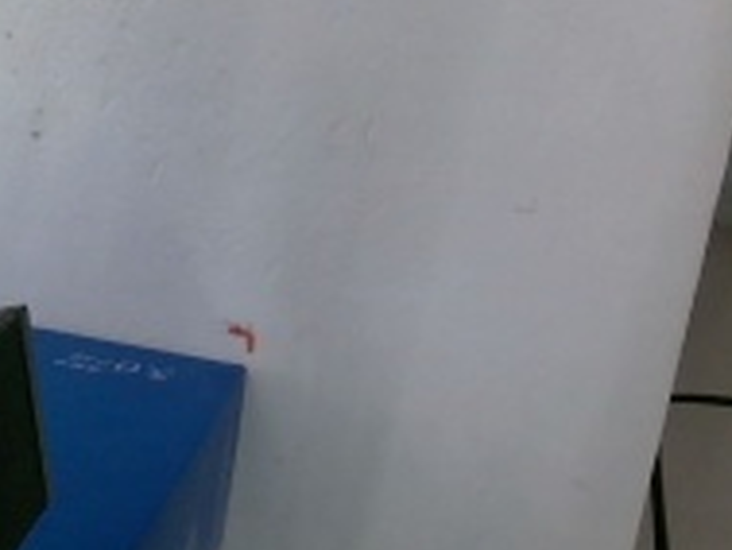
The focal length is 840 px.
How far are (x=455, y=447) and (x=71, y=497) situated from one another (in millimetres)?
147

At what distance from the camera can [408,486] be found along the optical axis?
0.932 ft

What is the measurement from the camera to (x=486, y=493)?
284mm

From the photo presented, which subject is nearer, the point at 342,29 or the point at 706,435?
the point at 342,29

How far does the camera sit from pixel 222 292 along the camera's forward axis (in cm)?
27.7

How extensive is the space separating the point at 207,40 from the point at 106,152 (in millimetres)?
48

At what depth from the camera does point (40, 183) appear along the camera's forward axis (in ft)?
0.897

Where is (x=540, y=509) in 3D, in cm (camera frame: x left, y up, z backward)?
(-6.0, -8.1, -28.5)

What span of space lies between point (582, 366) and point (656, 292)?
3.4cm

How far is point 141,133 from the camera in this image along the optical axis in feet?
0.890

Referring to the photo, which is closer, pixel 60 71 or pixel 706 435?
pixel 60 71

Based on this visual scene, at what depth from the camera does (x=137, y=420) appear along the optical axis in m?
0.216

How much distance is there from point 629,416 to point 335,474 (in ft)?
0.332

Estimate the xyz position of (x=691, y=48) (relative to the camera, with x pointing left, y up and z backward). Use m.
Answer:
(-0.102, 0.071, -0.267)

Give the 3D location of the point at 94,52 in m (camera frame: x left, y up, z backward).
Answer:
(0.086, 0.070, -0.268)

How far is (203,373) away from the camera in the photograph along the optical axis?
26.2 cm

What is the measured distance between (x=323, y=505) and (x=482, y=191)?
0.389 feet

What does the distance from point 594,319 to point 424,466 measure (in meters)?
0.075

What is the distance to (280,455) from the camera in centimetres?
28.3

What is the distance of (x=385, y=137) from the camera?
27.1 cm
